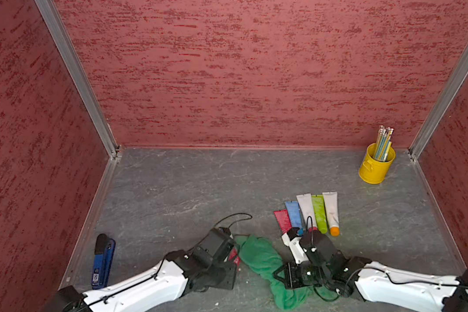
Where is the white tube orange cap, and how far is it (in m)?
(330, 200), 1.078 m
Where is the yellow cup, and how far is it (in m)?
(372, 170), 1.081 m
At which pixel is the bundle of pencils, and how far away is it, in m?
(384, 140), 1.059 m
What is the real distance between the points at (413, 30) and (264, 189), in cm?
65.9
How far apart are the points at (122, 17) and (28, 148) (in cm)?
43.1
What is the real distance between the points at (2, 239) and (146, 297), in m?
0.44
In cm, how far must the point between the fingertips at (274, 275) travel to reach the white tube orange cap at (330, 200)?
35.6
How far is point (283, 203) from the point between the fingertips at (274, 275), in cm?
27.8
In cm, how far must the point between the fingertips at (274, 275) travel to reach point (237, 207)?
29.1
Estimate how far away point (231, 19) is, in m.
0.88
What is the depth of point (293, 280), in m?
0.77
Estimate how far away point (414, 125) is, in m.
1.18
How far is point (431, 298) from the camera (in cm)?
48.9
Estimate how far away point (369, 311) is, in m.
0.85
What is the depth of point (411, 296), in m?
0.52
